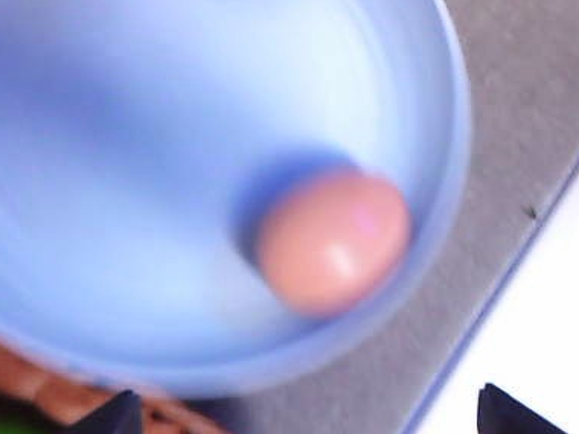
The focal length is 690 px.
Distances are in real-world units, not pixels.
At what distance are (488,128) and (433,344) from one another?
0.108m

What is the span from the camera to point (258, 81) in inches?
9.68

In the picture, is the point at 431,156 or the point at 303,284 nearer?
the point at 303,284

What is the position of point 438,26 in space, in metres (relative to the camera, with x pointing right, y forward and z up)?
(0.051, 0.240, 0.066)

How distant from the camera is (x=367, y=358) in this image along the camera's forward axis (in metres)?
0.316

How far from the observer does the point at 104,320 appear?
0.225 m

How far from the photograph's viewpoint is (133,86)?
23.8 centimetres

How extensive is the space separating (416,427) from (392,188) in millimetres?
136

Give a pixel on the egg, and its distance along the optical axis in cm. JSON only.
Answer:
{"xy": [332, 241], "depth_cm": 22.1}

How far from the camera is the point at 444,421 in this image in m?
0.320

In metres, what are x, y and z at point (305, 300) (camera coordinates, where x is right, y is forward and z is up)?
(0.005, 0.227, -0.028)

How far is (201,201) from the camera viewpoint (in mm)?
242

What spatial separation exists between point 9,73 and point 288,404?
0.177m

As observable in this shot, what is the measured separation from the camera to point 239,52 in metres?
0.245

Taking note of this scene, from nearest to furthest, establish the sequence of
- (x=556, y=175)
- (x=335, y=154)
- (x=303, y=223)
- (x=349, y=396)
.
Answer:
(x=303, y=223) < (x=335, y=154) < (x=349, y=396) < (x=556, y=175)

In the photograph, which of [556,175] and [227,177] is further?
[556,175]

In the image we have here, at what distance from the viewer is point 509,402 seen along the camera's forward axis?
0.376 feet

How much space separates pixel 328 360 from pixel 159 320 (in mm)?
106
